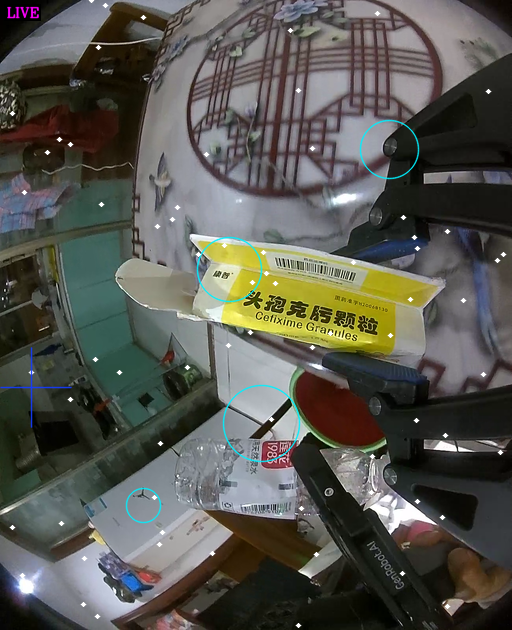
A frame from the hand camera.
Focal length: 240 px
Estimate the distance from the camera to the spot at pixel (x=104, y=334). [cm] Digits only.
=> 222.9
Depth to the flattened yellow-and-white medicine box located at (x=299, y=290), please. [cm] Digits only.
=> 11.0
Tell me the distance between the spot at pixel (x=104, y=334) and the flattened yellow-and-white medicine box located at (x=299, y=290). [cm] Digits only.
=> 277.4
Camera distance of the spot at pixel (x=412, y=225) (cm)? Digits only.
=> 6.2
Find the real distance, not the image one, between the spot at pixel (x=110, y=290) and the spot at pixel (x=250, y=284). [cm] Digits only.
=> 265.0
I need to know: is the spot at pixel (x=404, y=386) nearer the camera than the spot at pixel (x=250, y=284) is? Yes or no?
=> Yes.
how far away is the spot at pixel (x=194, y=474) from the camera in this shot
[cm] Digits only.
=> 13.7
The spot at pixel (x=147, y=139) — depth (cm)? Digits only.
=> 41.1
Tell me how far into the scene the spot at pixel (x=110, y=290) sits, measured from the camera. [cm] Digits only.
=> 218.4
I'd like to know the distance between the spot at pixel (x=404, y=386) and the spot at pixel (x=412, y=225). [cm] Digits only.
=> 5.1
